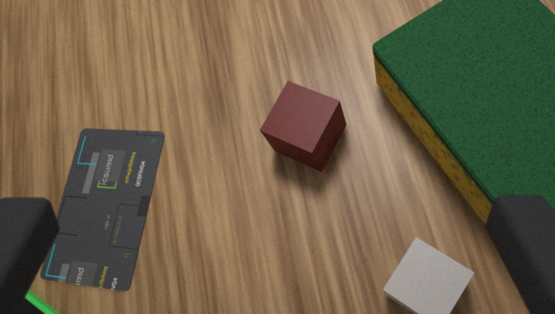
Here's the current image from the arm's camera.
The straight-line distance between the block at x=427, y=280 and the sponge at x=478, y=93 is 78 millimeters.
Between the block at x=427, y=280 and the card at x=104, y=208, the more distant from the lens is the card.
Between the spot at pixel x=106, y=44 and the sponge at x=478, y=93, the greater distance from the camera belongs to the spot at pixel x=106, y=44.
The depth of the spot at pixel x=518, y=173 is 183 millimeters.
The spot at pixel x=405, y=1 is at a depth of 260 millimeters.
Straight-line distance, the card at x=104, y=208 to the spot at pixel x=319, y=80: 133 millimeters.
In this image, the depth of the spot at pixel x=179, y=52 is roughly 285 millimeters.
